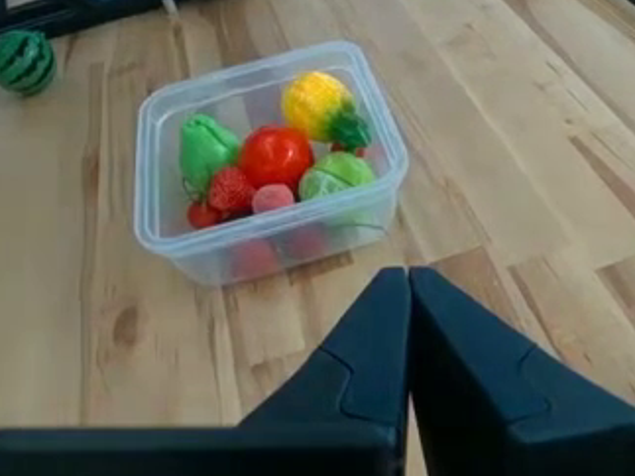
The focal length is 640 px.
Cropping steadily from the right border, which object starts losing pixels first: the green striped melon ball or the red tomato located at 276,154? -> The red tomato
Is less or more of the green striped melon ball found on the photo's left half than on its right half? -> More
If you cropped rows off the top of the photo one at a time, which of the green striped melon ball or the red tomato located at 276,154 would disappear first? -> The green striped melon ball
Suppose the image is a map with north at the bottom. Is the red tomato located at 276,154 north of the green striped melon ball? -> Yes
